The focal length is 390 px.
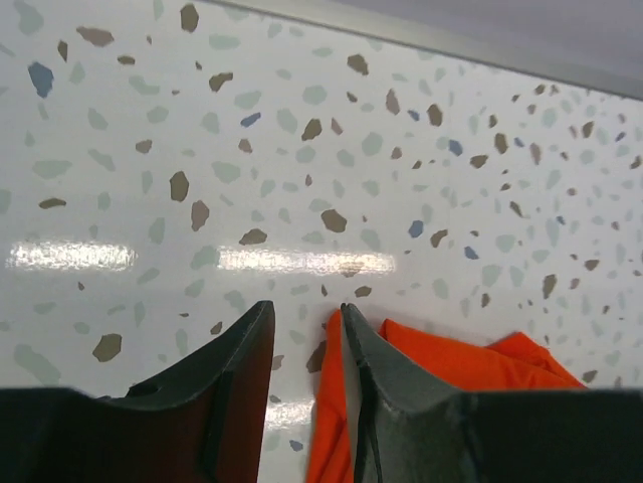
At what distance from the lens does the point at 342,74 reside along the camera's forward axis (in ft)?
1.00

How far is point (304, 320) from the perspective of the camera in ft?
0.94

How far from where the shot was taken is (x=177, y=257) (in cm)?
26.1

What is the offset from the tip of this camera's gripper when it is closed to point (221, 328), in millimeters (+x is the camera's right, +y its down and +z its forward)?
(-65, 33, 120)

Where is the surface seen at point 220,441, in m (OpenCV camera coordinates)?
(-0.019, 0.035, 0.069)

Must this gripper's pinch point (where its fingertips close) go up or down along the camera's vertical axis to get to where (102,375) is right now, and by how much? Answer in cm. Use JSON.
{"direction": "down", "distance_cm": 5.8}

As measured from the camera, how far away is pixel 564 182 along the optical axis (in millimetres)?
373

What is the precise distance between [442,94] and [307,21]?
126mm

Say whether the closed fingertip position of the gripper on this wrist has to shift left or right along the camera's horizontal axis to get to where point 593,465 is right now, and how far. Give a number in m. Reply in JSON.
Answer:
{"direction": "right", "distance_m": 0.029}

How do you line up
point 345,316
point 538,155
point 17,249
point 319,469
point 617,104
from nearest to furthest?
point 345,316, point 17,249, point 319,469, point 538,155, point 617,104

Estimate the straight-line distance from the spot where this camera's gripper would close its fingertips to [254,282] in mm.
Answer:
136

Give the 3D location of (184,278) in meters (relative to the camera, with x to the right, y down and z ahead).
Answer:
(-0.096, 0.022, 0.262)

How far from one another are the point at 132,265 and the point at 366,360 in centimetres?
21.3

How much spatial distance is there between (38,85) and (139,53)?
6.3 cm

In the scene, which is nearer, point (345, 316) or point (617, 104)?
point (345, 316)

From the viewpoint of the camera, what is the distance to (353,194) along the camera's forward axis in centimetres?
30.3

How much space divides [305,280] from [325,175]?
0.08 m

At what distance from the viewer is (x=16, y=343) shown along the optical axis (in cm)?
23.1

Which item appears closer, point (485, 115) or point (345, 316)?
point (345, 316)

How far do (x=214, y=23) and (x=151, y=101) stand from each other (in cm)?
7.3

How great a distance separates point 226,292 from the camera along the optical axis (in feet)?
0.89

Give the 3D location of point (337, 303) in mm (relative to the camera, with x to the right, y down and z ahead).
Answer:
(7, 44, 295)

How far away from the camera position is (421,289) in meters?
0.32

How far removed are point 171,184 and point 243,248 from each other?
2.52 inches

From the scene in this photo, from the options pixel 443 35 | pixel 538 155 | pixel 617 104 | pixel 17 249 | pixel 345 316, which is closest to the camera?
pixel 345 316

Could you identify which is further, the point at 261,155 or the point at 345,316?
the point at 261,155

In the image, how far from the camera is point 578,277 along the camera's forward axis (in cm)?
37.3
